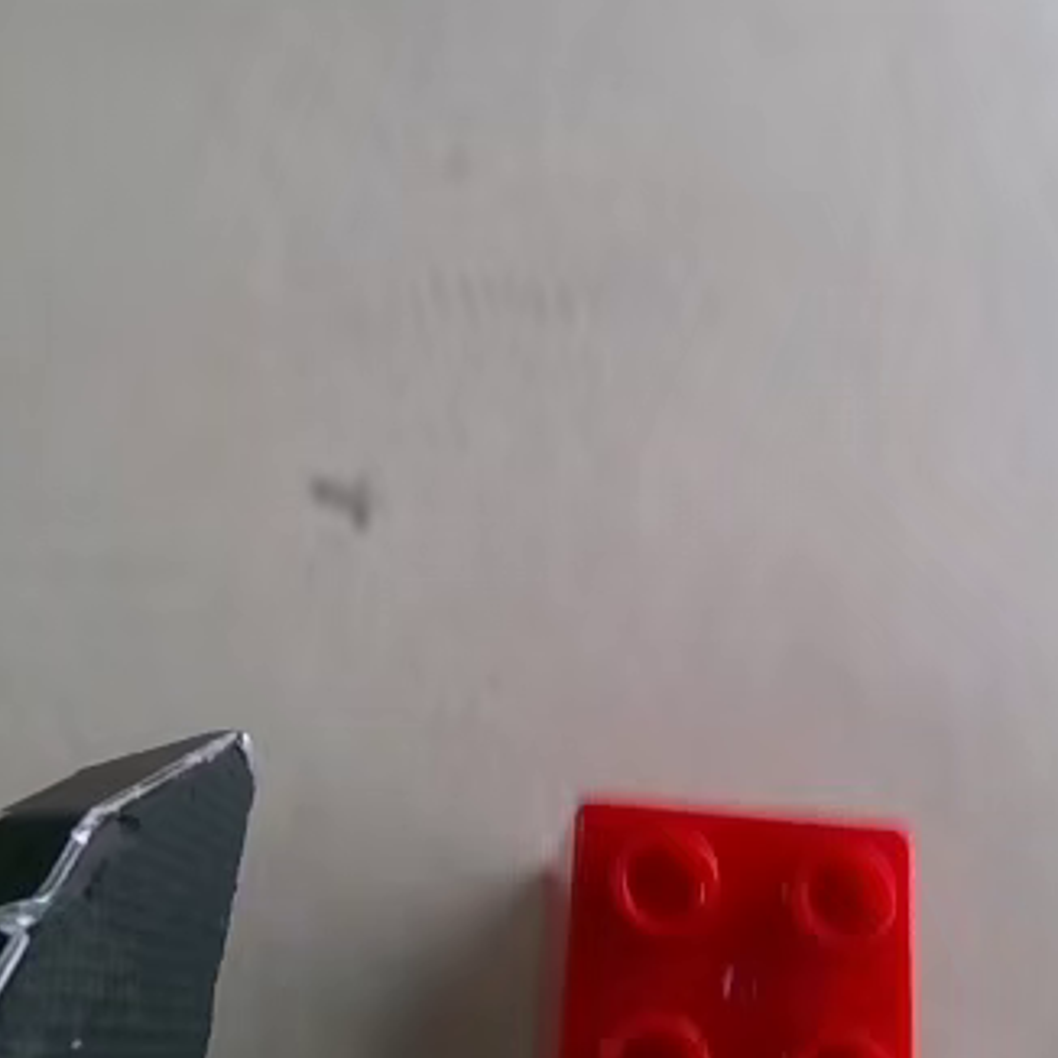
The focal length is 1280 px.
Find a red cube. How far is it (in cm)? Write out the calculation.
Location: (735, 988)
Endpoints: (563, 980), (909, 1004)
Size in pixels = sqrt((909 - 563)^2 + (1004 - 980)^2) = 347 px
Real size ≈ 3.1 cm
Distance from the camera = focal length * real size / size in pixels = 1280 * 3.1 / 347 = 11.4 cm
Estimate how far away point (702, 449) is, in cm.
16.9
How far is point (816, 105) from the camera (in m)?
0.193
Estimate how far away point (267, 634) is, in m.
0.152
